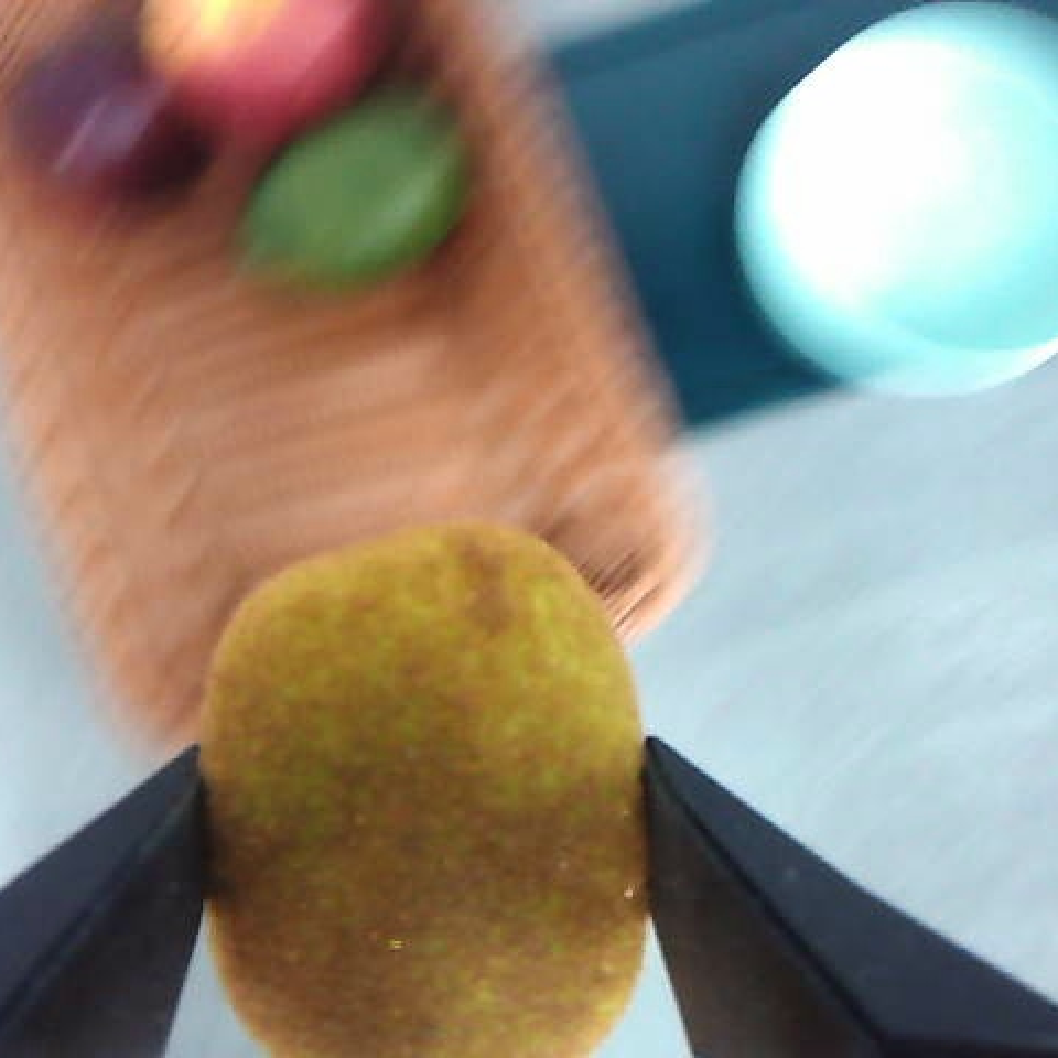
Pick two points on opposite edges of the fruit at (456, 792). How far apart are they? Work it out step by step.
Actual size ≈ 4.9 cm
Edge pixels: (211, 800), (641, 787)
Apparent size = √((641 − 211)² + (800 − 787)²) = 430 px
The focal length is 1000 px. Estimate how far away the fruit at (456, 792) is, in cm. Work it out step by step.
Distance = focal length × actual size / apparent size = 1000 × 4.9 / 430 = 11.4 cm
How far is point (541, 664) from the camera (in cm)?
11.5
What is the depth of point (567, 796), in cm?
11.1
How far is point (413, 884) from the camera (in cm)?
10.9
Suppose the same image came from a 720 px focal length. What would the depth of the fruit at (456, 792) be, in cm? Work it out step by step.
Distance = focal length × actual size / apparent size = 720 × 4.9 / 430 = 8.2 cm
